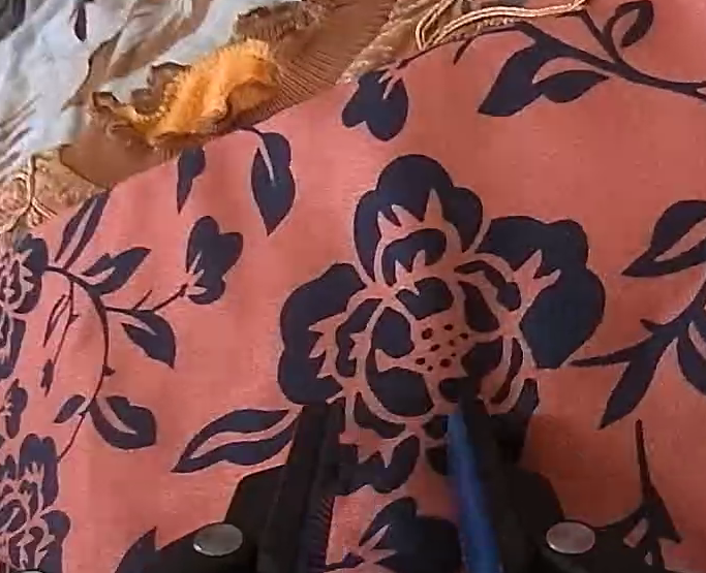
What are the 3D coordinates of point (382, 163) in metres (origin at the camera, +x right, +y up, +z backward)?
(0.007, 0.031, -0.158)

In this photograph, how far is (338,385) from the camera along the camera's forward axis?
145 millimetres

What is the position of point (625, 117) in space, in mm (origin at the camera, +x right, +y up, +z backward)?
(63, 39, -133)

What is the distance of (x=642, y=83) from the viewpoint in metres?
0.133

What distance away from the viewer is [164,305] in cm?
18.4

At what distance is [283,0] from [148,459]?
0.191m

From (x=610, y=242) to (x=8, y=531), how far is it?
0.679ft

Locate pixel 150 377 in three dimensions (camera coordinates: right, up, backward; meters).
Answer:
(-0.058, -0.026, -0.174)

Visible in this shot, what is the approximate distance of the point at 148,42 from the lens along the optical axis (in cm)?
30.9

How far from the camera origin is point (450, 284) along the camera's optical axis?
0.140m

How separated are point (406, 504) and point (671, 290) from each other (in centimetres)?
6.8

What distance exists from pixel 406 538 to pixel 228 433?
5.7 centimetres

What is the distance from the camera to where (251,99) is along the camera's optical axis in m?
0.212

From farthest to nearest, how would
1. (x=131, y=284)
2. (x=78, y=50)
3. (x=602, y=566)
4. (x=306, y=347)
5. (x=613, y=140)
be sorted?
1. (x=78, y=50)
2. (x=131, y=284)
3. (x=306, y=347)
4. (x=613, y=140)
5. (x=602, y=566)

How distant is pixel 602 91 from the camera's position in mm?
137

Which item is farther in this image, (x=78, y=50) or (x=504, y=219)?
(x=78, y=50)

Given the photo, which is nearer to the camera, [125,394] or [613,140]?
[613,140]

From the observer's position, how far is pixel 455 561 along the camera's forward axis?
0.364 ft

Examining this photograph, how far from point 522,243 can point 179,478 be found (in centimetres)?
10.4

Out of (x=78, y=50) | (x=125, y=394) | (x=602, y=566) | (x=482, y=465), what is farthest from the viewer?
(x=78, y=50)

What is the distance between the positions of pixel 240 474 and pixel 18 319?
138 millimetres

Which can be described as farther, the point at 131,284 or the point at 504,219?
the point at 131,284

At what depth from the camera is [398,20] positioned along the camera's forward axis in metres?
0.190
